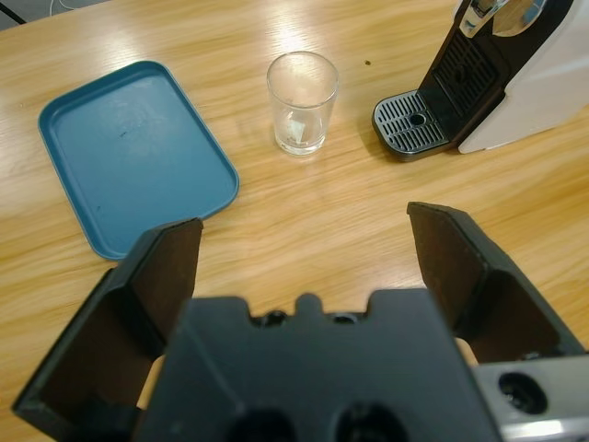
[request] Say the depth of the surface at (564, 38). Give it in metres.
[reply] Depth: 0.195 metres.
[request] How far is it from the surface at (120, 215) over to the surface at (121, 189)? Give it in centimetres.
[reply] About 3.3 centimetres apart.
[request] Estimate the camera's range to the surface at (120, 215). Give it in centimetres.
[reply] Its depth is about 30.4 centimetres.
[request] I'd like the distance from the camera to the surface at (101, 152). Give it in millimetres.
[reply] That's 324 millimetres.
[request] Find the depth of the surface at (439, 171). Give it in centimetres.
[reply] About 34.5 centimetres.
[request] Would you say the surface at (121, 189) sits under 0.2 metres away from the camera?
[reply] No
